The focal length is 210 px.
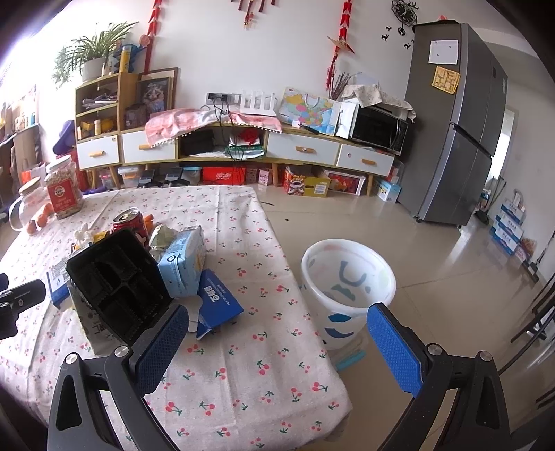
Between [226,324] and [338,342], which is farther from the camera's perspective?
[338,342]

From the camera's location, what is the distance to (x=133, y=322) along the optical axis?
0.599 ft

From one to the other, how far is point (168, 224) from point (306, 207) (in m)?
0.937

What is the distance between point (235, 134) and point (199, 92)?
0.422m

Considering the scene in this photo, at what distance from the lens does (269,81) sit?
1.130m

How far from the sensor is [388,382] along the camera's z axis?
46.7 centimetres

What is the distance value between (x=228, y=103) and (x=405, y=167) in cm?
139.7

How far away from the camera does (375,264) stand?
418 millimetres

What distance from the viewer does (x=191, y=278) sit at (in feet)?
0.743

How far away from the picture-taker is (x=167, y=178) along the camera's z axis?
3.540ft

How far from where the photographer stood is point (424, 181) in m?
1.254

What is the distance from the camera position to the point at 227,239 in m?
0.372

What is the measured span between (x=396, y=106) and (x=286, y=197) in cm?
99.4

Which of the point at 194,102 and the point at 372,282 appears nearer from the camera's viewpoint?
the point at 372,282

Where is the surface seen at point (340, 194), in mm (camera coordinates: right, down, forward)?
(444, -363, 1474)

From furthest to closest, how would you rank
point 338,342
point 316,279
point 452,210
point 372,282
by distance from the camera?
point 452,210 → point 316,279 → point 372,282 → point 338,342

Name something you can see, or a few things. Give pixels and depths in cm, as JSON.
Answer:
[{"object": "white bin", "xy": [349, 288], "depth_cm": 49.5}]

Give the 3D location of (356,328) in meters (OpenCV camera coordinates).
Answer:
(0.142, 0.155, 0.356)
